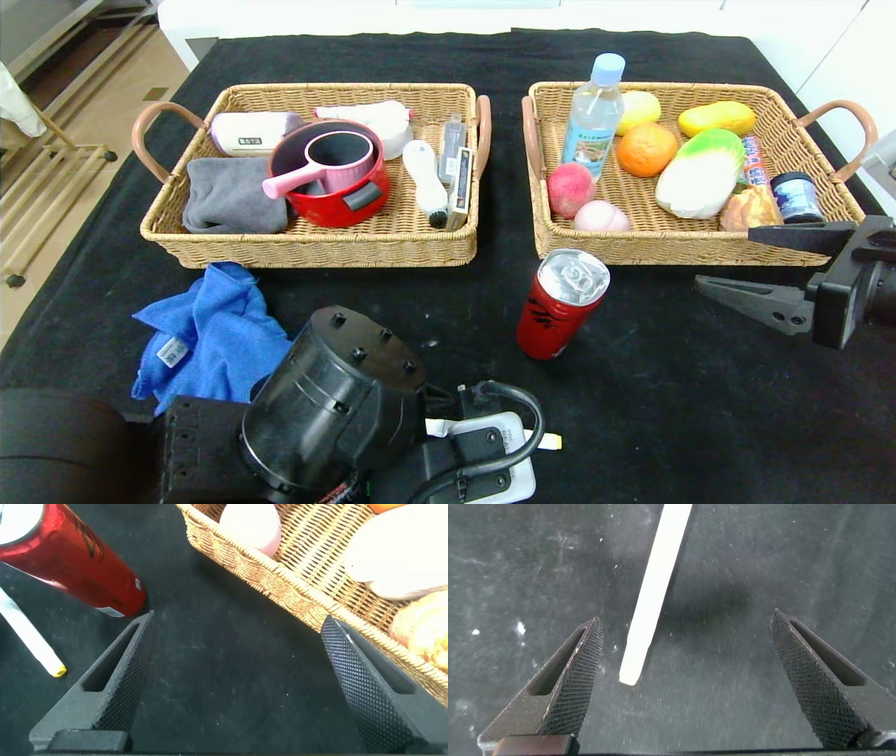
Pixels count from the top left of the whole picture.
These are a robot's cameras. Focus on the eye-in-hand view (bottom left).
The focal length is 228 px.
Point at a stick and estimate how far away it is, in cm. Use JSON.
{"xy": [28, 640], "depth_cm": 25.7}
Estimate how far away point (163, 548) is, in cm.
27.9
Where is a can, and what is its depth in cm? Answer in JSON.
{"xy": [70, 563], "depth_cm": 15.4}
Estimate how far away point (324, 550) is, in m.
0.257
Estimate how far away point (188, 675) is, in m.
0.243
